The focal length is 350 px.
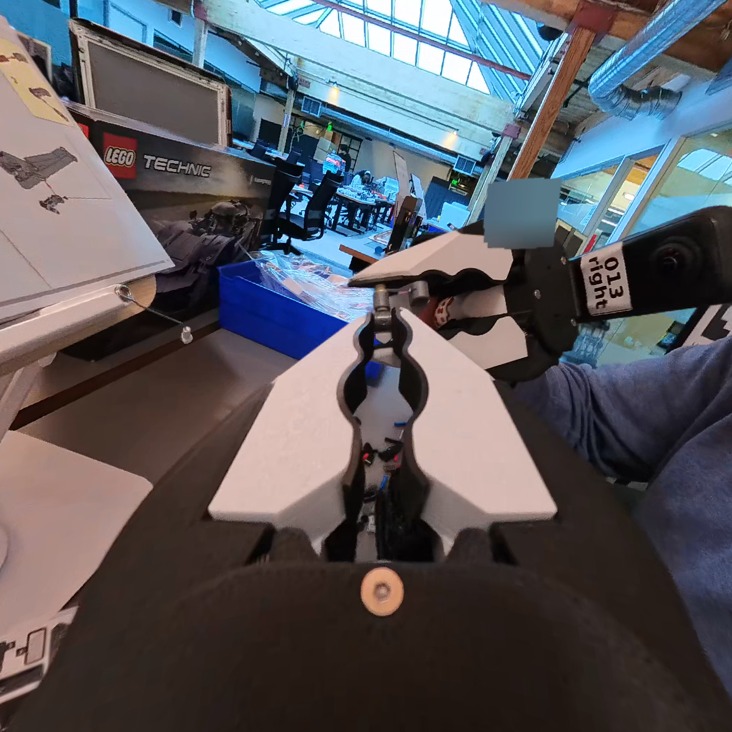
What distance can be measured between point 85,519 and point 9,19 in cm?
722.9

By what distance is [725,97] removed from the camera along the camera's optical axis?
8.673 ft

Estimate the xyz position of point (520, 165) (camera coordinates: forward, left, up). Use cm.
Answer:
(345.2, -162.9, 210.8)

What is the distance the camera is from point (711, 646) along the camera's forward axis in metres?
0.25

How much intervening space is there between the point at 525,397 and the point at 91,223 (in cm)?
40.0

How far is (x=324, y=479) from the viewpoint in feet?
0.23

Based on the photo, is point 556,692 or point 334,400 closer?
point 556,692

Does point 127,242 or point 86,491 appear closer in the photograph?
point 127,242

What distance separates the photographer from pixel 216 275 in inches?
23.96

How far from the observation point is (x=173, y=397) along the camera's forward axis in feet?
1.39

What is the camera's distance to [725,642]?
0.24 m

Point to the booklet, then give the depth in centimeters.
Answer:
(38, 205), 21.7 centimeters

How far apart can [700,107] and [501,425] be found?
15.800 ft

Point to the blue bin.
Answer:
(275, 317)

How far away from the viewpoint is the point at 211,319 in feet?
2.02

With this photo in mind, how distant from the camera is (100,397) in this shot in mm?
391

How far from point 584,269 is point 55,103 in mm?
397

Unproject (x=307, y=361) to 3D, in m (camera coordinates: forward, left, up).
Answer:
(0.104, 0.017, 0.002)

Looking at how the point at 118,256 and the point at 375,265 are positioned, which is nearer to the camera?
the point at 375,265
